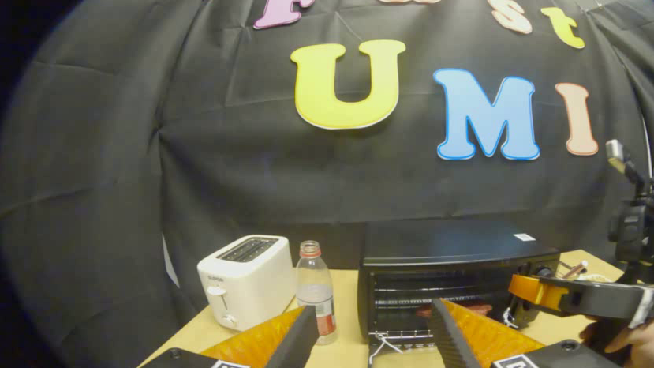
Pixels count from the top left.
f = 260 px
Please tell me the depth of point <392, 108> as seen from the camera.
About 67 centimetres
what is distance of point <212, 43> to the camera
About 75 centimetres
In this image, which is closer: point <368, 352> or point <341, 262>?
Point <368, 352>
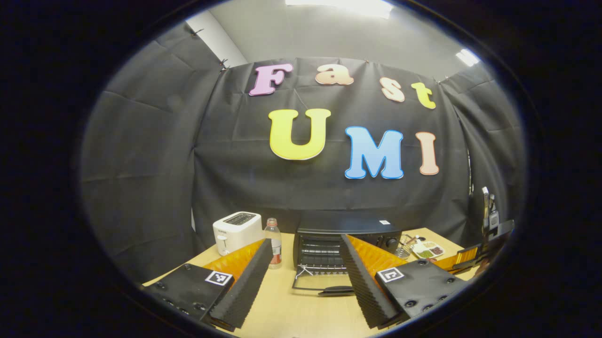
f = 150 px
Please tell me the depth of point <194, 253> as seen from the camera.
About 62 centimetres
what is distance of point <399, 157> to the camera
About 75 centimetres
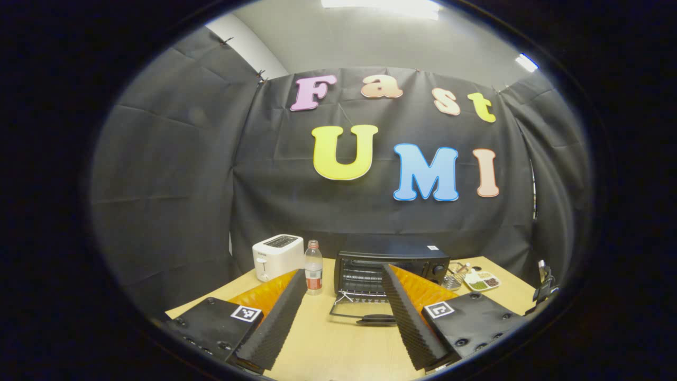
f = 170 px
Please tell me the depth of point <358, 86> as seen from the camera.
About 87 centimetres
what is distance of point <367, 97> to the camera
About 85 centimetres
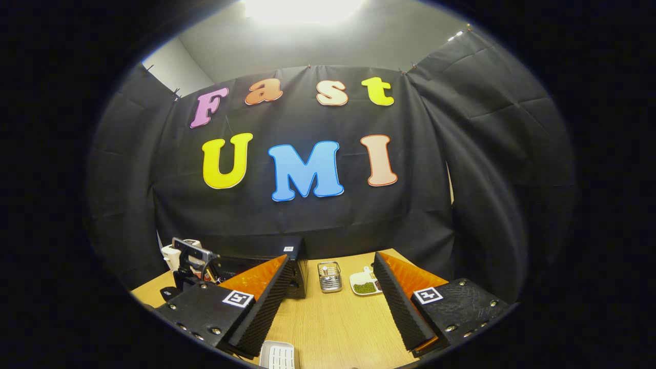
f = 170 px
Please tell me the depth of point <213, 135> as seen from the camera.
About 73 centimetres
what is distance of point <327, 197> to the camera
About 77 centimetres
